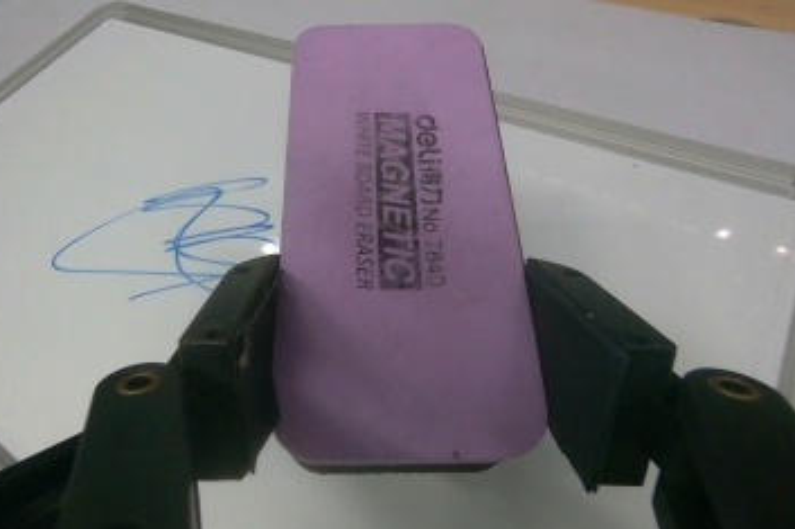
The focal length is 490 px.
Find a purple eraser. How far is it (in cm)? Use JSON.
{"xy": [408, 379], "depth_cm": 8.7}
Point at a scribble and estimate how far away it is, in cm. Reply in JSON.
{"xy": [221, 223], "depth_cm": 22.8}
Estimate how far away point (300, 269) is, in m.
0.096
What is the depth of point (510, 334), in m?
0.091
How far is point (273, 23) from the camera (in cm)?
32.7
